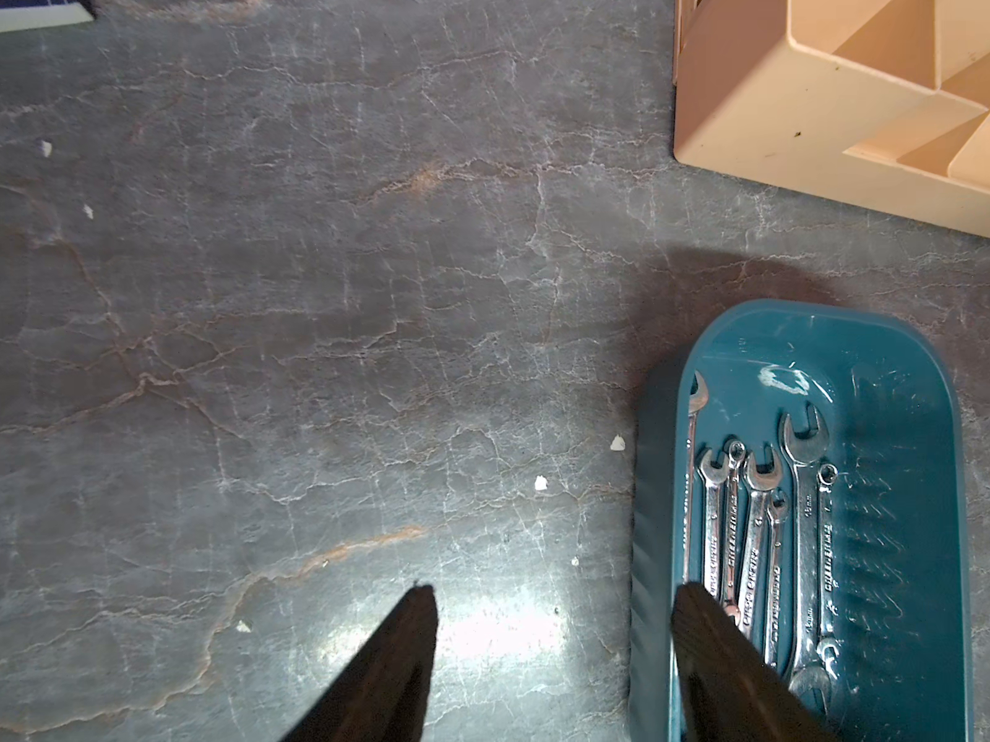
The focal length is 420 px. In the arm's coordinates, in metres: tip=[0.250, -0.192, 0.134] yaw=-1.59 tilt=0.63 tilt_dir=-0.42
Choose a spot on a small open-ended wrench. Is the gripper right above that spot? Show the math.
Small open-ended wrench: at (701, 397)
Going straight down, the gripper lands at: (489, 496)
Error right in the image ≈ 0.122 m
Error up in the image ≈ 0.048 m
Image right, in the arm's axes = (cos(yaw), sin(yaw)) = (cos(-1.59), sin(-1.59)) = (-0.019, -1.000)
Image up, in the arm's axes = (-sin(yaw), cos(yaw)) = (1.000, -0.019)
Move = error right · image right + error up · image up = 0.122 · (-0.019, -1.000) + 0.048 · (1.000, -0.019) = (0.046, -0.123) m
New position = tip + move = (0.250, -0.192) + (0.046, -0.123) = (0.296, -0.315) m
Length of the move = √(0.046² + (-0.123)²) = 0.131 m
Lined up (within 0.02 m)? 0.131 ≥ 0.02, so no
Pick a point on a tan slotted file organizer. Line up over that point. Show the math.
Tan slotted file organizer: at (961, 114)
Going straight down, the gripper lands at: (489, 496)
Error right in the image ≈ 0.261 m
Error up in the image ≈ 0.201 m
Image right, in the arm's axes = (cos(yaw), sin(yaw)) = (cos(-1.59), sin(-1.59)) = (-0.019, -1.000)
Image up, in the arm's axes = (-sin(yaw), cos(yaw)) = (1.000, -0.019)
Move = error right · image right + error up · image up = 0.261 · (-0.019, -1.000) + 0.201 · (1.000, -0.019) = (0.196, -0.265) m
New position = tip + move = (0.250, -0.192) + (0.196, -0.265) = (0.446, -0.457) m
Length of the move = √(0.196² + (-0.265)²) = 0.330 m
Lined up before the move (within 0.02 m)? 0.330 ≥ 0.02, so no
